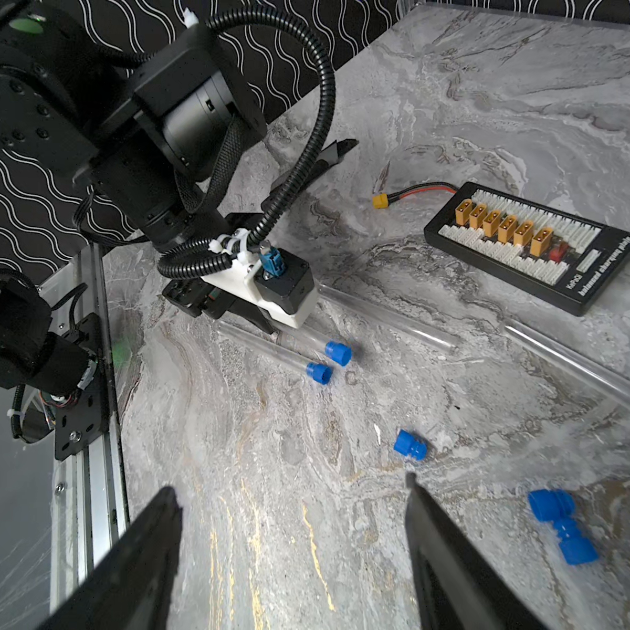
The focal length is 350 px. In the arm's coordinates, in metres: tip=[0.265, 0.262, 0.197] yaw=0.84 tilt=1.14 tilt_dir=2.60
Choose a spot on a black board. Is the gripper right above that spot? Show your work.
Black board: pixel (534, 244)
Going straight down, the gripper lands at: (403, 557)
Gap right in the picture ≈ 0.141 m
Gap up in the picture ≈ 0.195 m
Picture right, in the arm's axes = (cos(yaw), sin(yaw)) = (cos(0.84), sin(0.84)) = (0.667, 0.745)
Picture up, in the arm's axes = (-sin(yaw), cos(yaw)) = (-0.745, 0.667)
Move = gap right × picture right + gap up × picture up = 0.141 × (0.667, 0.745) + 0.195 × (-0.745, 0.667) = (-0.051, 0.235) m
New position = tip + move = (0.265, 0.262) + (-0.051, 0.235) = (0.214, 0.497) m
Distance to move = √((-0.051)² + 0.235²) = 0.240 m
Lined up (within 0.02 m)? 0.240 ≥ 0.02, so no
